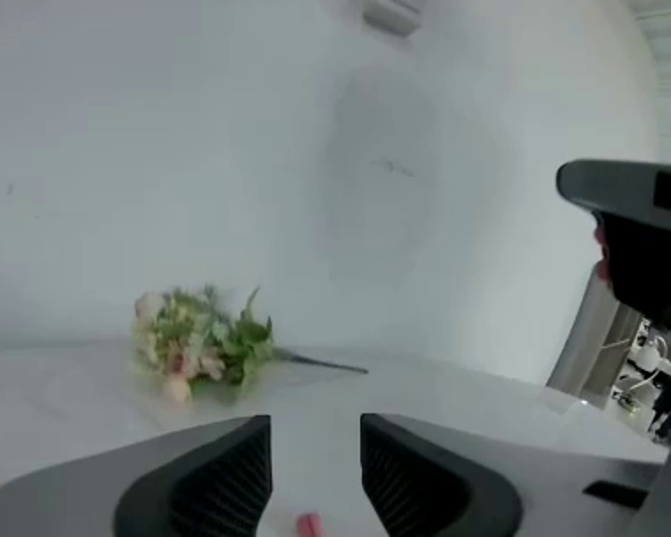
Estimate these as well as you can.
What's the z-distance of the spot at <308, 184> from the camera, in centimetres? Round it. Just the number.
37
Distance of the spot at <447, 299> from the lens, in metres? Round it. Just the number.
0.52
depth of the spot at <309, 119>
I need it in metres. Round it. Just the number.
0.35
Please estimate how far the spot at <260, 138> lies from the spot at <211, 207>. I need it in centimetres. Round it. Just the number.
11
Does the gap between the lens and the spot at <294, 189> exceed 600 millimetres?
no
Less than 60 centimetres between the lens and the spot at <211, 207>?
yes
